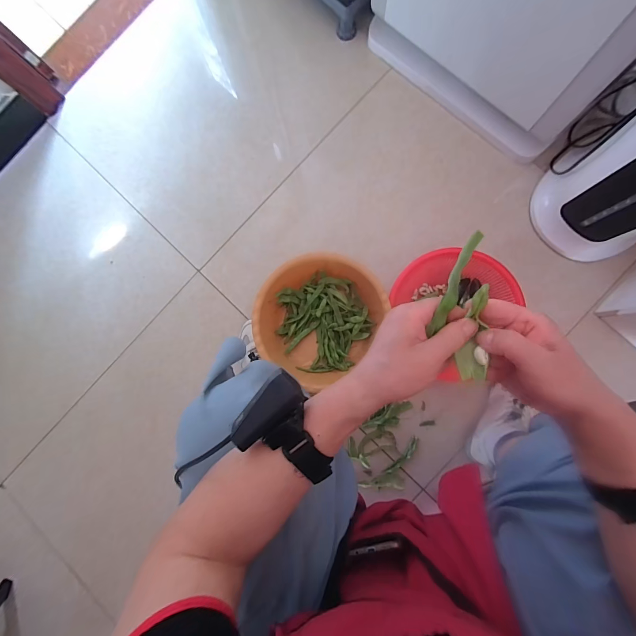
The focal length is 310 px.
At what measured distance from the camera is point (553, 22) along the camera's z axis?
0.543 metres

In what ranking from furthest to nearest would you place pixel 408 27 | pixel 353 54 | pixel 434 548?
pixel 353 54 → pixel 408 27 → pixel 434 548

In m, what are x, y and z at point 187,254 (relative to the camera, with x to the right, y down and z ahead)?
(-0.348, -0.169, 0.833)

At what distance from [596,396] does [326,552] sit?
328mm

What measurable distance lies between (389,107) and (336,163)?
0.216 metres

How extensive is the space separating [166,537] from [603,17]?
88.4cm

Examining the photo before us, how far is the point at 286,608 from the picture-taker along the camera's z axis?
0.324 meters

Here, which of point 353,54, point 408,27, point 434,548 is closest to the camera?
point 434,548

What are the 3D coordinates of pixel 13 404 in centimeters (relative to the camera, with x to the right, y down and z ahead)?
(-76.5, 21.8, 78.8)

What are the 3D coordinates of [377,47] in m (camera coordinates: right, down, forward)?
(0.154, -0.695, 0.807)

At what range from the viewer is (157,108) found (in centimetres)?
87.7

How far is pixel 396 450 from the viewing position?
0.733 m

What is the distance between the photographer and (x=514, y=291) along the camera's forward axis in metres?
0.677

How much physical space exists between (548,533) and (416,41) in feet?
3.168

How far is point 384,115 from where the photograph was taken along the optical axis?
839mm

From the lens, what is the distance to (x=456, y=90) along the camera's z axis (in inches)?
30.55

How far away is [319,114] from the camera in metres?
0.842

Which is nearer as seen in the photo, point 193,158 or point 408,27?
point 408,27

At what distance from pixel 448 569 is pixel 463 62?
3.167ft

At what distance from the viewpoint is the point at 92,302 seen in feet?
2.733

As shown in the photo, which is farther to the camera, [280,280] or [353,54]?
[353,54]

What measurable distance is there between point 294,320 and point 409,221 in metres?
0.385

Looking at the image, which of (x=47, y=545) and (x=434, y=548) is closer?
(x=434, y=548)
